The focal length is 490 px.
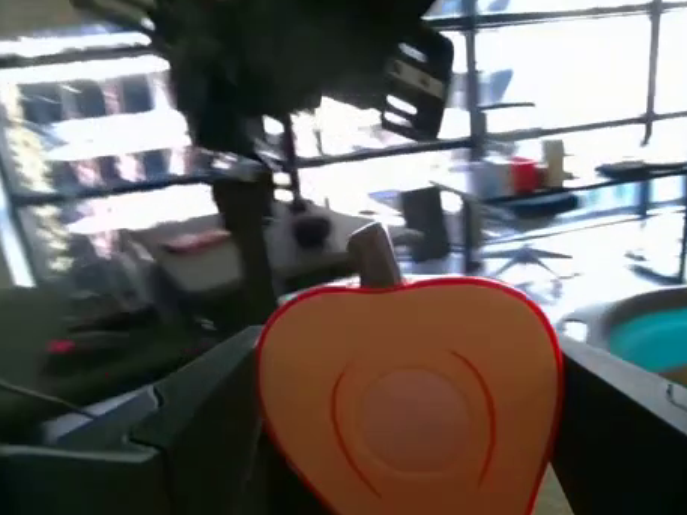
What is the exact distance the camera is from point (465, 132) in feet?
12.086

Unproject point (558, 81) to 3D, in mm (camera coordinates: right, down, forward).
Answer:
(1657, -1355, 3680)

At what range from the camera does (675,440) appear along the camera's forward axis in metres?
0.060

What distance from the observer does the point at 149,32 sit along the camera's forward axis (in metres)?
0.193

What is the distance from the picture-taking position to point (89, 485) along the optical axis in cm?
4.4

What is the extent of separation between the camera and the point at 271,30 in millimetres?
189

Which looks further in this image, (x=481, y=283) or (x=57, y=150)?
(x=57, y=150)

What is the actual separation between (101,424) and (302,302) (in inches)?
1.48

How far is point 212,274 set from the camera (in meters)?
0.834

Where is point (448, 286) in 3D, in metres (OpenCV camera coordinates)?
(0.019, 0.005, 0.085)

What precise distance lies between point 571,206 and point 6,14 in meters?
3.553

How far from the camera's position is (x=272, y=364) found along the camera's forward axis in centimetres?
8.9

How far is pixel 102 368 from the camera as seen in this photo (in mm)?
725

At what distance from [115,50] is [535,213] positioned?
9.189ft

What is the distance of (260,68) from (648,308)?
0.339 m

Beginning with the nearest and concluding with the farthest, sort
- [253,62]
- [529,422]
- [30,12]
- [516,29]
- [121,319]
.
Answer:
[529,422] < [253,62] < [121,319] < [30,12] < [516,29]

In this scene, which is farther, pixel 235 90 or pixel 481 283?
pixel 235 90

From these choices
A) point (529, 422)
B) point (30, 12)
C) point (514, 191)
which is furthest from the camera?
point (30, 12)

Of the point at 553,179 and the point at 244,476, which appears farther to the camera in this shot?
the point at 553,179

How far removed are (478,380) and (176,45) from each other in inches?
7.18

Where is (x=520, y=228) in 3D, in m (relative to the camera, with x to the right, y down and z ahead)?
(1.117, -0.180, 3.023)

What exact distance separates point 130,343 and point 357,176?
301.1 cm

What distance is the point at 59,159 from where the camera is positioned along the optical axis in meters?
3.104
